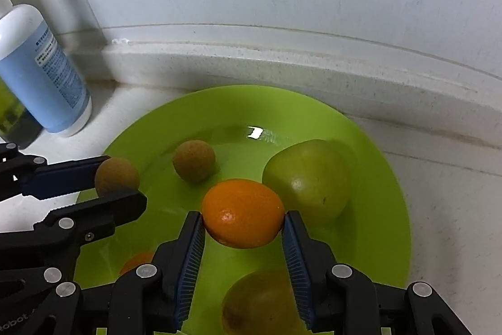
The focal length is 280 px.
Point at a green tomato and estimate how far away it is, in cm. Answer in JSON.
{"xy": [307, 174], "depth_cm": 13.5}
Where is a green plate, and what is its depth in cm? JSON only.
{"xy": [247, 123], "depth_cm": 20.4}
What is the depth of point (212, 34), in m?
0.205
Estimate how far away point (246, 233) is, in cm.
10.7
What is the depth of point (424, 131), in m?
0.194
